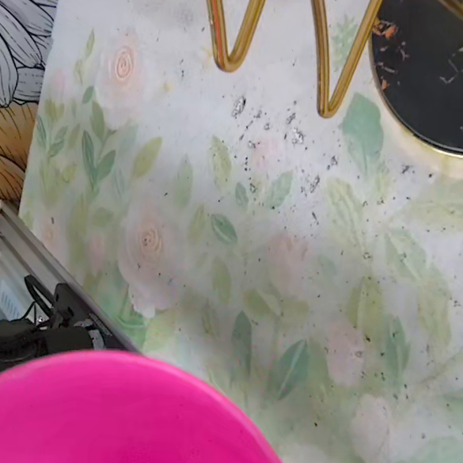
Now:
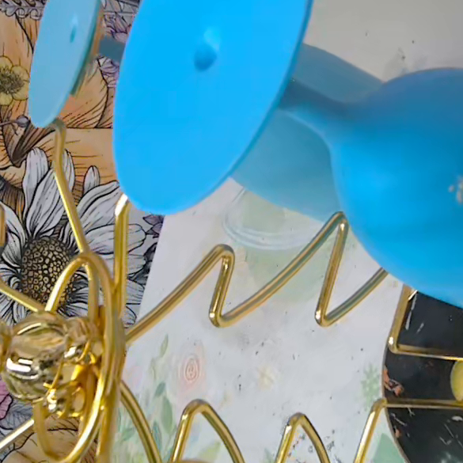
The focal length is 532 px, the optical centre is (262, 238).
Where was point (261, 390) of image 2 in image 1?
[208, 72]
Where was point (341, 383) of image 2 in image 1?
[307, 45]
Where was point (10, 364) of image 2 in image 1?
moved
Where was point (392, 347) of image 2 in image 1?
out of view
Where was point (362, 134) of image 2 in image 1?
out of view
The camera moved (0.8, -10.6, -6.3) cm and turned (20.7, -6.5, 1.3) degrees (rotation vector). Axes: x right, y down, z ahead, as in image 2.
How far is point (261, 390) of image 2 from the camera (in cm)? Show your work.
Same point in image 1: (208, 72)
Lens distortion: small, but non-square pixels can throw off triangulation
Depth ≈ 54.5 cm
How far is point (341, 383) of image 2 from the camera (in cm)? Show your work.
Same point in image 1: (307, 45)
Lens distortion: small, but non-square pixels can throw off triangulation
Depth ≈ 46.7 cm
